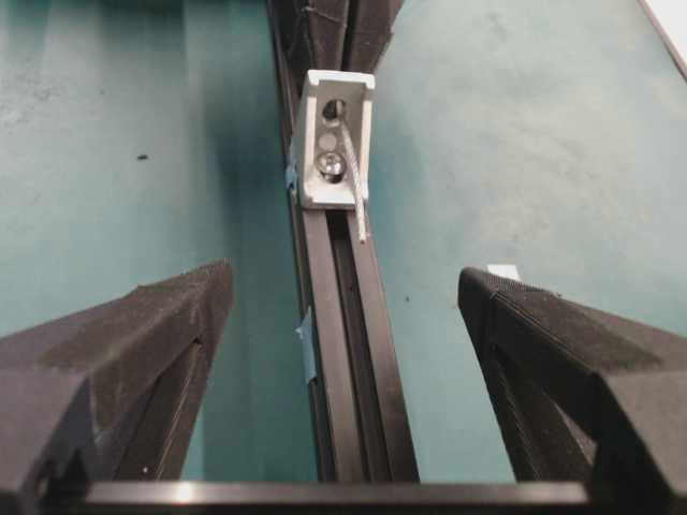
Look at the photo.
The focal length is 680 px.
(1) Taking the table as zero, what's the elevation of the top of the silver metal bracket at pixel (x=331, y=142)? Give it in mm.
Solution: 64 mm
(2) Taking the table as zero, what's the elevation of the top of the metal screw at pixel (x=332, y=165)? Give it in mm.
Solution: 42 mm
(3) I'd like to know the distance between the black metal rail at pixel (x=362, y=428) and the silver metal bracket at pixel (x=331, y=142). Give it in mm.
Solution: 82 mm
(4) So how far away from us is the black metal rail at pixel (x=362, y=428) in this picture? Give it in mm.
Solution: 162 mm
